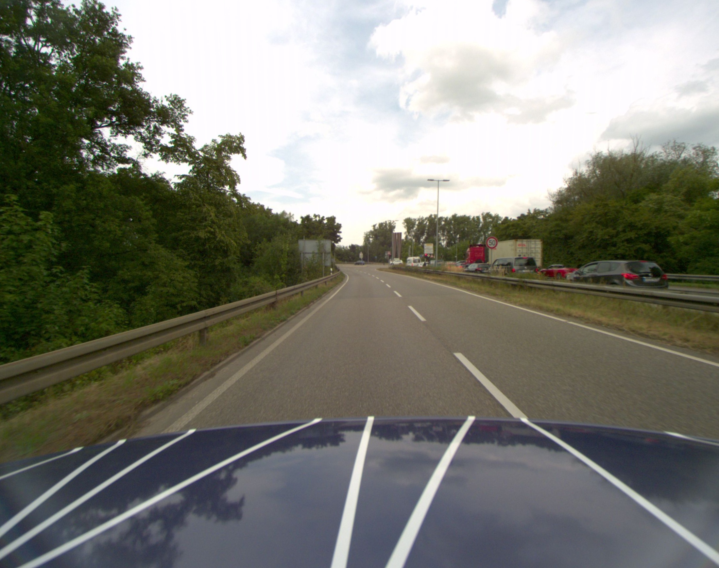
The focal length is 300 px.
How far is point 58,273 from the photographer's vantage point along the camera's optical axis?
782 cm

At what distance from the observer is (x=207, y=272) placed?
19.8 m

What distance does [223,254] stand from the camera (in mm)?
20277

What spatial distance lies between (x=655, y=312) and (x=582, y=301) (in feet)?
6.96

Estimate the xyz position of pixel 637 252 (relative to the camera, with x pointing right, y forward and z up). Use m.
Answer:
(26.37, 27.06, 3.00)

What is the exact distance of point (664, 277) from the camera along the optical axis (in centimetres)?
1065

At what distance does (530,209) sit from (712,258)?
137ft

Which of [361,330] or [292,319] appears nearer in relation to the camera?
[361,330]

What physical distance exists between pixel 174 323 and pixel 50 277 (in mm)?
10812

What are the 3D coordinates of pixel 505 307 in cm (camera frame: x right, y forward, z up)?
(513, 1033, -82)

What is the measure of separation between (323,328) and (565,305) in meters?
7.84

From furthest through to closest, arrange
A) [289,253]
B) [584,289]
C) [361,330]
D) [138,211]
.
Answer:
[289,253], [138,211], [584,289], [361,330]

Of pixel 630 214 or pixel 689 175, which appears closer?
pixel 630 214

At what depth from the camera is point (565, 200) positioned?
49153mm

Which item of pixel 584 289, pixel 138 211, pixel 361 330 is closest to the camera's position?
pixel 361 330

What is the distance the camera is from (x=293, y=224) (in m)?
59.5

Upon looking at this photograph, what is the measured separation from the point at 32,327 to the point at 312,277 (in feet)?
56.9

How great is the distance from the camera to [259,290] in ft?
60.4

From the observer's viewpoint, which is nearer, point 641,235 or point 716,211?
point 716,211

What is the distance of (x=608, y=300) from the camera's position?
805 cm

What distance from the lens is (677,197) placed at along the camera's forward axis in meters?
30.9

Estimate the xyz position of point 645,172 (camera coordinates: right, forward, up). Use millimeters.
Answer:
(37150, 36428, 14390)

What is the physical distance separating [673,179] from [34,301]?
51260 millimetres
